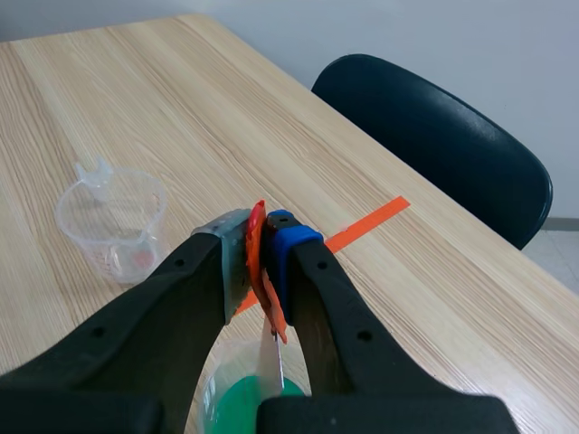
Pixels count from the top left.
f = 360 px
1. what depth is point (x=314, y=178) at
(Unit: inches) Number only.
19.6
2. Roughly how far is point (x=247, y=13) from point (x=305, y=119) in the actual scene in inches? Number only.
15.5
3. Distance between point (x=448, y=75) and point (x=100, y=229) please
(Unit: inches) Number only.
36.2
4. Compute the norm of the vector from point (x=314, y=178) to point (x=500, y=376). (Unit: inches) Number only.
12.4
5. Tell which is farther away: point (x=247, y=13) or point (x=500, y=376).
point (x=247, y=13)
